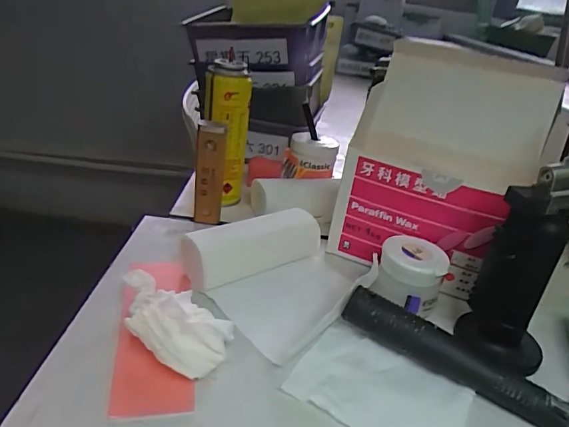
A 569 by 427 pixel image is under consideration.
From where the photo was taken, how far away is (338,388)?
276 millimetres

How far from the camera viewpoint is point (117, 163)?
1366 millimetres

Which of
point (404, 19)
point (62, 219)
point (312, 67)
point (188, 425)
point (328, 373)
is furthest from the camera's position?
point (62, 219)

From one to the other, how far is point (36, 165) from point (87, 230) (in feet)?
0.89

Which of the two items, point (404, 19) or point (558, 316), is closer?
point (558, 316)

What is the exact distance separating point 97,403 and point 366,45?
0.94 meters

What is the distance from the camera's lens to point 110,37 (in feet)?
2.24

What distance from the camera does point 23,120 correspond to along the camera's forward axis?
1.14 metres

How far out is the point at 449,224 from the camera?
346mm

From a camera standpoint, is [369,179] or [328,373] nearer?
[328,373]

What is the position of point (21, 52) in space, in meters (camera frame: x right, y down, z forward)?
(-0.572, -0.350, 0.958)

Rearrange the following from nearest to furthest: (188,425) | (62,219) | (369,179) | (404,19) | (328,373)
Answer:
(188,425) → (328,373) → (369,179) → (404,19) → (62,219)

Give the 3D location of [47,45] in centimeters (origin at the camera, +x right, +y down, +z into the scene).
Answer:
(-47.5, -33.8, 88.4)

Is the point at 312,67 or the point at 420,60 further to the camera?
the point at 312,67

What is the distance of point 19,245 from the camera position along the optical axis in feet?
4.92

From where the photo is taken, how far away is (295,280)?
364mm

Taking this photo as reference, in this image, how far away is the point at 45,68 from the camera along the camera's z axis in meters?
0.92

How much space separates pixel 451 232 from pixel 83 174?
1.32m

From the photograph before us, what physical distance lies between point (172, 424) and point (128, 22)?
1.804 ft

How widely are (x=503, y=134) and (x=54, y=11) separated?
802 mm

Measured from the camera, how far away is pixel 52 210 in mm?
1470

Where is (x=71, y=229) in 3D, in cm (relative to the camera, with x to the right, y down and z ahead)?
(-73.4, 5.4, 151.7)

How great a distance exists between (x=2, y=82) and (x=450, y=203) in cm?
110.2
